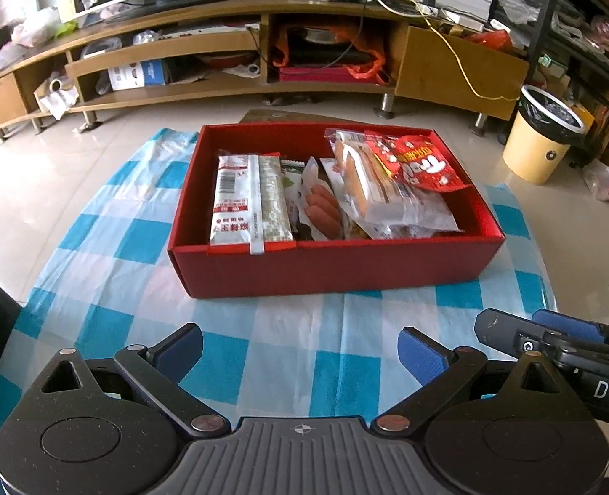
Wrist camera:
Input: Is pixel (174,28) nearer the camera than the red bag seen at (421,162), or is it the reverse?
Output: red bag seen at (421,162)
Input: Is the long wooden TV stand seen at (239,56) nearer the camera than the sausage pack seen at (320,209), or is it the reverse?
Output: sausage pack
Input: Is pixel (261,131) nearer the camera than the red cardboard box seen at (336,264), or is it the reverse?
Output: red cardboard box seen at (336,264)
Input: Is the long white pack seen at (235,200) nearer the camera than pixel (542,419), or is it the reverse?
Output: pixel (542,419)
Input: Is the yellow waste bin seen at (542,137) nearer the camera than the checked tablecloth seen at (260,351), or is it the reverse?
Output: checked tablecloth
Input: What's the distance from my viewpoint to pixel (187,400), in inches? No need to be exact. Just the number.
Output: 3
